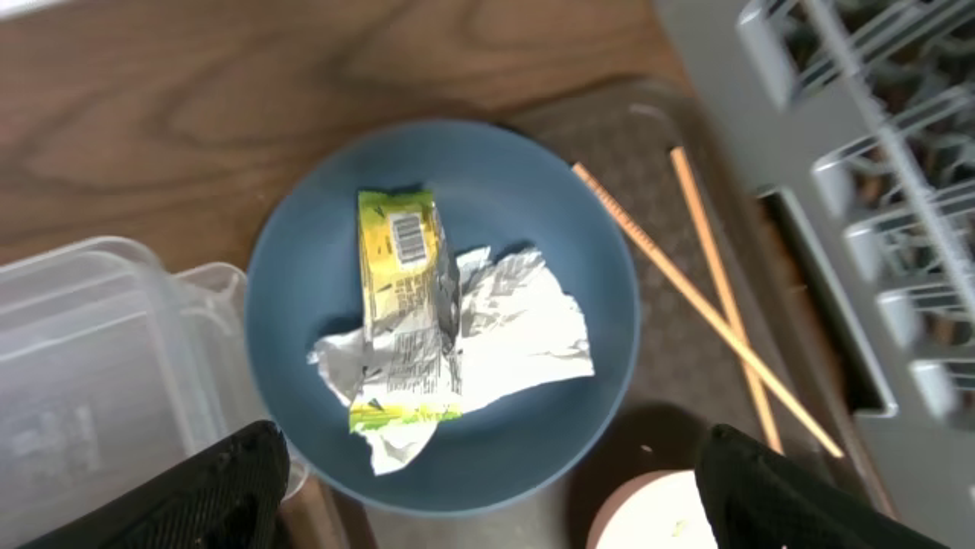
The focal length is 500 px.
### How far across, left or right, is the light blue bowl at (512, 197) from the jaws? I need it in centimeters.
1.3 centimeters right

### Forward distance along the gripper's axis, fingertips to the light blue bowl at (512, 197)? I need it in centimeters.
about 21.5 centimeters

